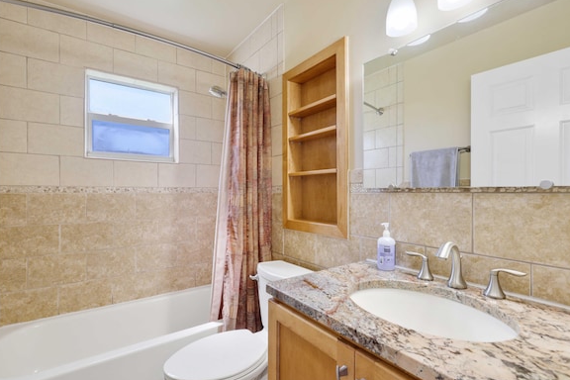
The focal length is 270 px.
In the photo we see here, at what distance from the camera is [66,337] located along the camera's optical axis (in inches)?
67.3

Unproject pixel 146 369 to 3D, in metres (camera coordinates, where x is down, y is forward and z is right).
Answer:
(0.93, 1.33, -0.72)

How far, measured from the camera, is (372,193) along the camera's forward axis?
51.0 inches

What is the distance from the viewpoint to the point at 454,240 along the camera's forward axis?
3.28ft

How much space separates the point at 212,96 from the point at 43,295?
6.43 ft

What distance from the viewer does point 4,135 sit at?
5.35 feet

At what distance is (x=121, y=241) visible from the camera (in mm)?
1982

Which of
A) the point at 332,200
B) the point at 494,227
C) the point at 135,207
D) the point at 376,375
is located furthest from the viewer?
the point at 135,207

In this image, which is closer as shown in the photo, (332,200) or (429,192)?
(429,192)

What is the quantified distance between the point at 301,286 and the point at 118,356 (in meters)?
1.05

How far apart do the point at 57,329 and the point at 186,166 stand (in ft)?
4.65

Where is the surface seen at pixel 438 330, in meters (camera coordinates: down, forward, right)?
(0.45, 0.85, 0.50)

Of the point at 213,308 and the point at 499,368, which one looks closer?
the point at 499,368

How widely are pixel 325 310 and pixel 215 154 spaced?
6.52 ft

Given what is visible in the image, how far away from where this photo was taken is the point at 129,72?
2.05m

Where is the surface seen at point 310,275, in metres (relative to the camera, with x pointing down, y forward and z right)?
(0.34, 1.05, 0.10)

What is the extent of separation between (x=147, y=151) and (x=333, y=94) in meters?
1.56

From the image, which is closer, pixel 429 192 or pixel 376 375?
pixel 376 375

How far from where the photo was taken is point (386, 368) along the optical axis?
0.57 meters

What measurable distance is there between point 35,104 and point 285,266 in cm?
194

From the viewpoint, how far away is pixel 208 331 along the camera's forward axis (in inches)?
60.7

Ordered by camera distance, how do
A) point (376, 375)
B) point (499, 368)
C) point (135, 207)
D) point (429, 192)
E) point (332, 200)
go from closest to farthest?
1. point (499, 368)
2. point (376, 375)
3. point (429, 192)
4. point (332, 200)
5. point (135, 207)

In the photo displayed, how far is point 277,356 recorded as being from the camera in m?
0.88
